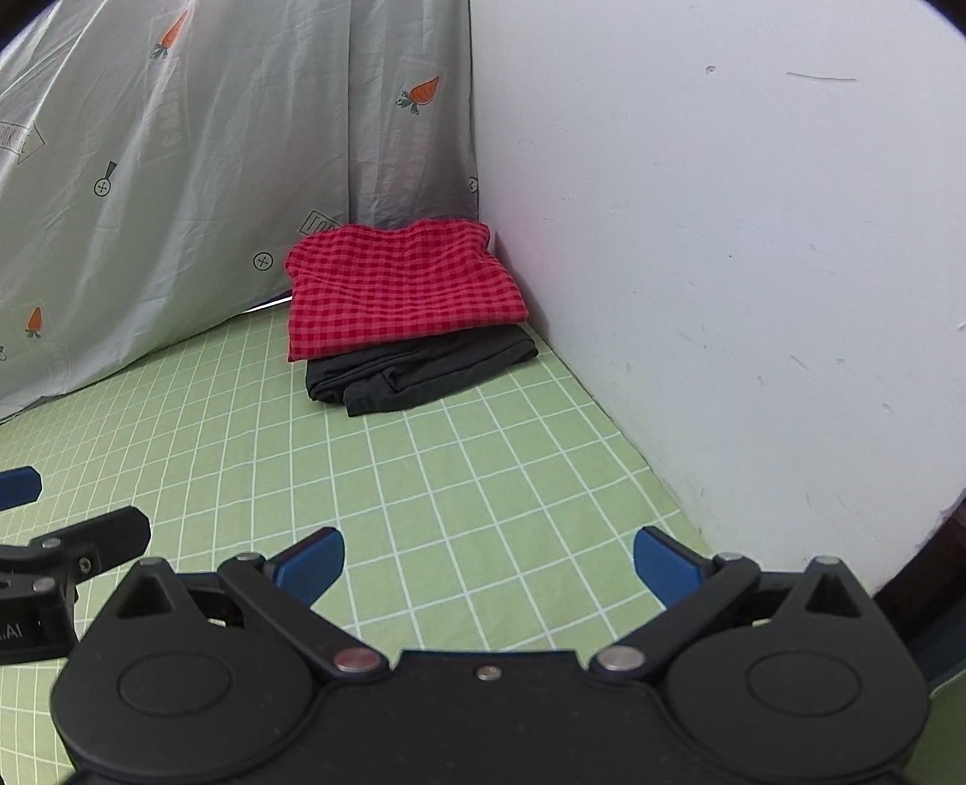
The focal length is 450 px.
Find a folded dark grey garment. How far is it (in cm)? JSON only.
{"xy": [422, 368], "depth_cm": 45.1}
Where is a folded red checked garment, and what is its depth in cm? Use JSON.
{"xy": [398, 287], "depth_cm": 50.9}
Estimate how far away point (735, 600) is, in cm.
6.8
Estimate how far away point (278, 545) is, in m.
0.320
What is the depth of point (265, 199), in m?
0.477
